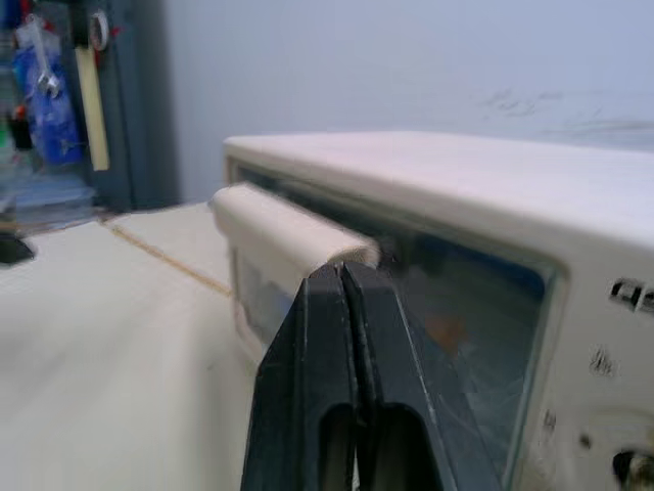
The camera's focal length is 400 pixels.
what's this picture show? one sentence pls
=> A dark two-fingered gripper is in front of a white oven-like appliance with a glass door and a chunky handle, sitting on a pale surface with some hanging tools at the back left.
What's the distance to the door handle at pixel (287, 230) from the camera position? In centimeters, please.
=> 16.5 cm
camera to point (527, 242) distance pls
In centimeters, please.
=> 12.7 cm
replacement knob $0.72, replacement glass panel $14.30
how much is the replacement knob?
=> The replacement knob is $0.72.
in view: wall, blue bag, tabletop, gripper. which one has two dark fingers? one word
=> Gripper
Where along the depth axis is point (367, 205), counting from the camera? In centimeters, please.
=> 18.8 cm
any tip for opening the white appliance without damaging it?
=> Grip the handle firmly and pull slowly, keeping the fingers off the glass.
